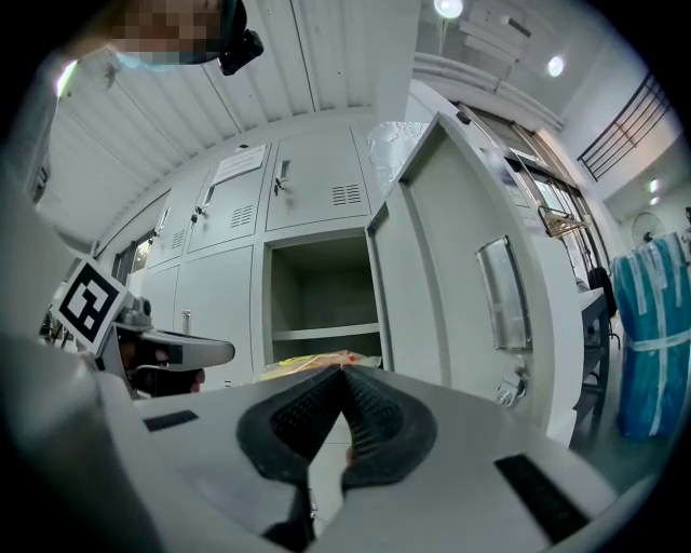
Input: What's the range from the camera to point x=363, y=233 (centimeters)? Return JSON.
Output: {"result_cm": 36.2}
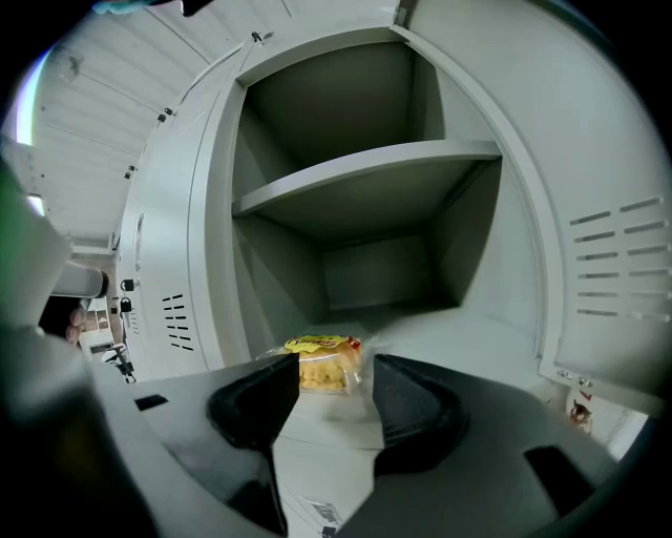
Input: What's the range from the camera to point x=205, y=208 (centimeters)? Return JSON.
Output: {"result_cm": 11.0}
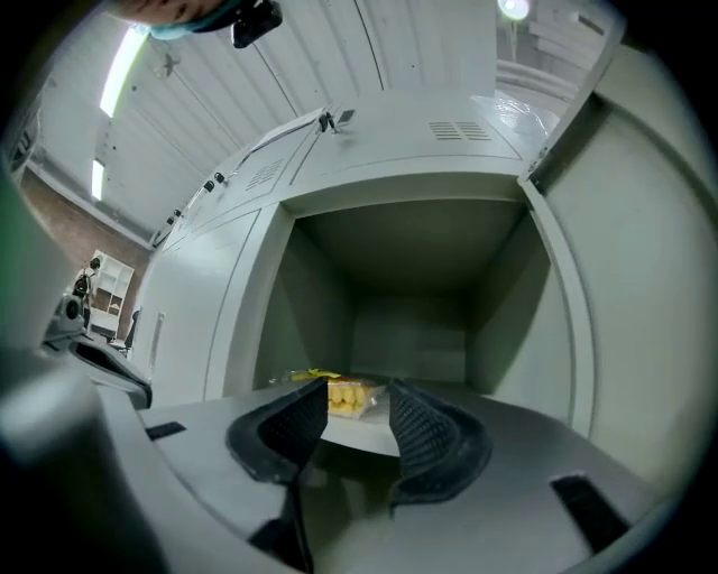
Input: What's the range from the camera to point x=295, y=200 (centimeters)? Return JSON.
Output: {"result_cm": 16.5}
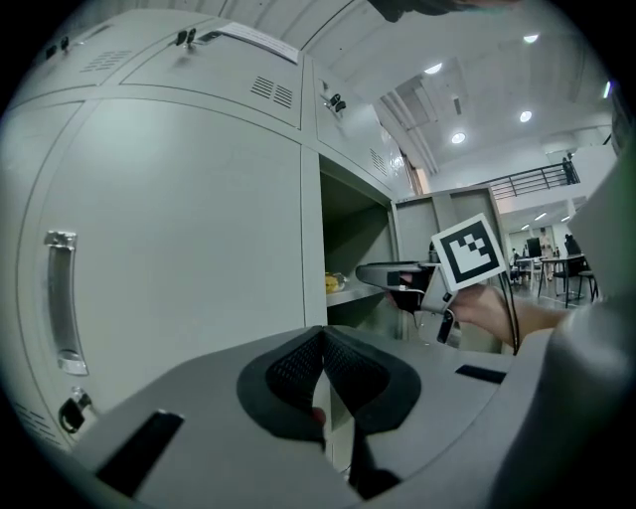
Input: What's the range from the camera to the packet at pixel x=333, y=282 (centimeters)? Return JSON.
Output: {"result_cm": 26.7}
